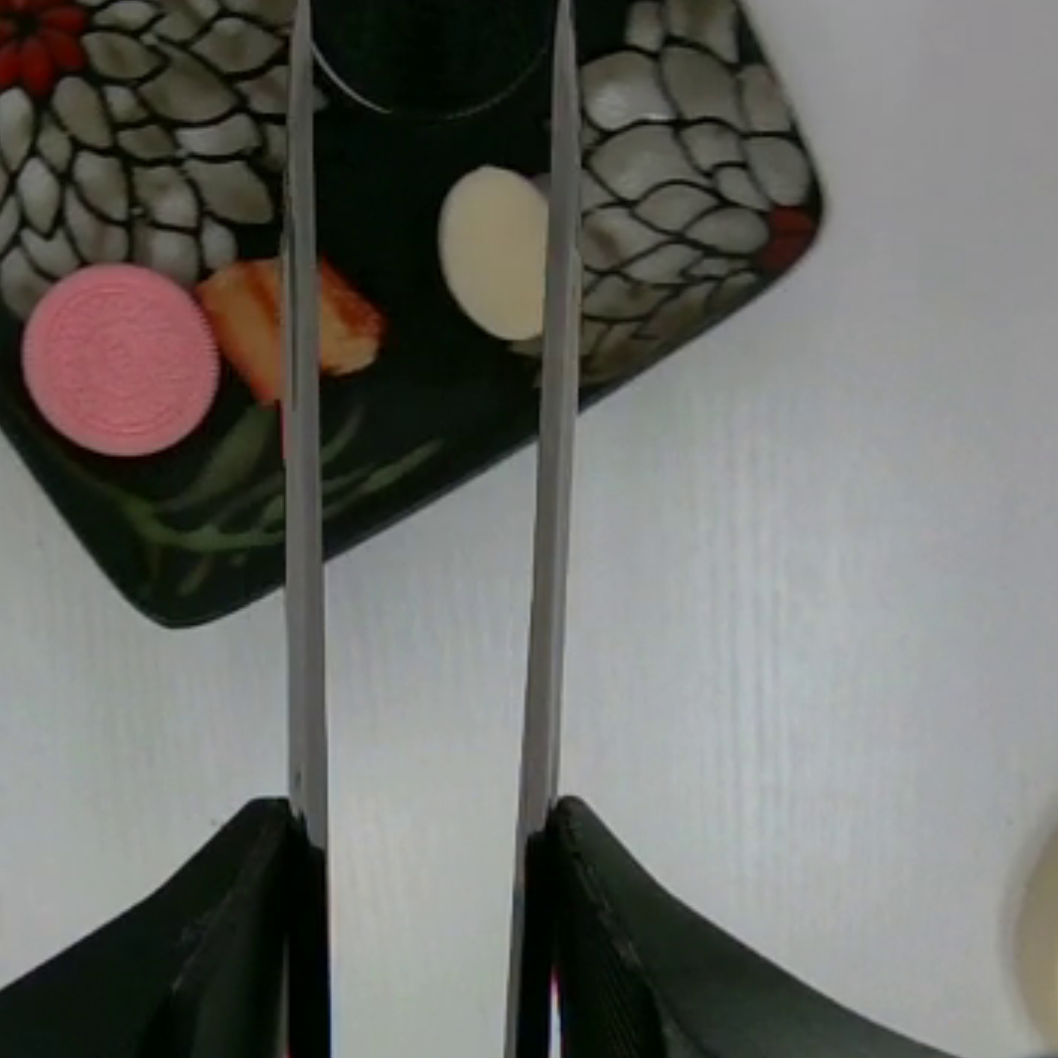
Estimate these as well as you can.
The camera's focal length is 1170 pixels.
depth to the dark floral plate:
26.7 cm
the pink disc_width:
4.4 cm
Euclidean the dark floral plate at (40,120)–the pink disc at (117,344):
5.5 cm
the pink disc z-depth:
26.8 cm
